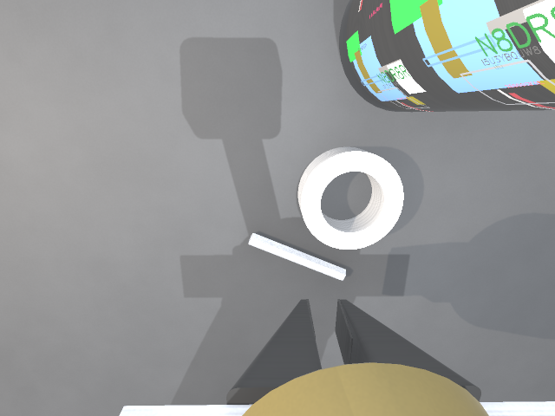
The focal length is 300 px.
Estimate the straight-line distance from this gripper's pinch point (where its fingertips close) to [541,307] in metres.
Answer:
0.170

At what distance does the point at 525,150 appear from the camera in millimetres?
163

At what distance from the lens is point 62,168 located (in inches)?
6.29

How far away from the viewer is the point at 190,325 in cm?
19.2

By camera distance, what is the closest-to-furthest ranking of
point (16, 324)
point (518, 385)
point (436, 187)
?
point (436, 187) < point (16, 324) < point (518, 385)

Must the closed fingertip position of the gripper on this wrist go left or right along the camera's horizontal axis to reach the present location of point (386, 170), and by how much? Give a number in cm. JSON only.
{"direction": "right", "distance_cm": 3.4}

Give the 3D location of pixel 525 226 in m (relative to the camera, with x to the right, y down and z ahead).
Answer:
(0.146, 0.011, 0.176)

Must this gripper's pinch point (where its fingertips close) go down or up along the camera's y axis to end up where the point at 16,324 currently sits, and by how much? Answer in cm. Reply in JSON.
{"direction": "down", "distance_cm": 3.0}

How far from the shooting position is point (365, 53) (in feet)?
0.370

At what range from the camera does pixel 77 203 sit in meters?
0.166

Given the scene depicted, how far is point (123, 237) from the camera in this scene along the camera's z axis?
173 millimetres

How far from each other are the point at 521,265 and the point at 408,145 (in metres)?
0.109

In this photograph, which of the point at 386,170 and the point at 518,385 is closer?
the point at 386,170

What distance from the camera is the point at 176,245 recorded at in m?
0.175

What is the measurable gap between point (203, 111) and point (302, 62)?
55mm

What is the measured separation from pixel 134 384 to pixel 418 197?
0.221 meters

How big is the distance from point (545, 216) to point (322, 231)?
13.5cm

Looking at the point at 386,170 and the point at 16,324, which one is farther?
the point at 16,324

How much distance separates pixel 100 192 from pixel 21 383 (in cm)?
15.3

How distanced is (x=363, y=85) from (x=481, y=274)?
0.140 m

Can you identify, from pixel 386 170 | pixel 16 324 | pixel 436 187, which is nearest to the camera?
pixel 386 170

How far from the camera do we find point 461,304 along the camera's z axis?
0.192 metres

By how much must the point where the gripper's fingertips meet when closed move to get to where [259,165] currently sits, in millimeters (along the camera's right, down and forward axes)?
(-28, -67, 40)

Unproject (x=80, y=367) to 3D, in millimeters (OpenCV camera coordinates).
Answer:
(-132, 106, 200)

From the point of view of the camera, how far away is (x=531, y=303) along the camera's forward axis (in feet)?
0.632

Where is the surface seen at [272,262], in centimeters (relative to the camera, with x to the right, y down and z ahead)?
(-0.3, 3.3, 17.9)
